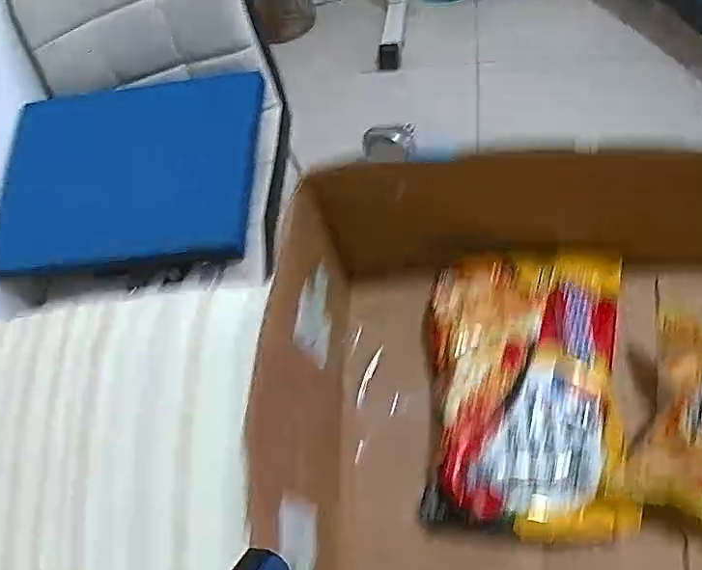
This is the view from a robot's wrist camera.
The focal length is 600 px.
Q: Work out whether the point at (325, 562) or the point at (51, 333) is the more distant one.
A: My answer is the point at (51, 333).
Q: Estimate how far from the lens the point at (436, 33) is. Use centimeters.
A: Looks like 164.2 centimetres.
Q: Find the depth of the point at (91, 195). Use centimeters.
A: I'd estimate 80.7 centimetres.
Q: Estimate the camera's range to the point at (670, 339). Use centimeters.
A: About 27.6 centimetres.
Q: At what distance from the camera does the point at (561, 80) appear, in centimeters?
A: I'd say 143.9 centimetres.
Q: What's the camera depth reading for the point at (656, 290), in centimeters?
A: The point at (656, 290) sits about 34.0 centimetres away.
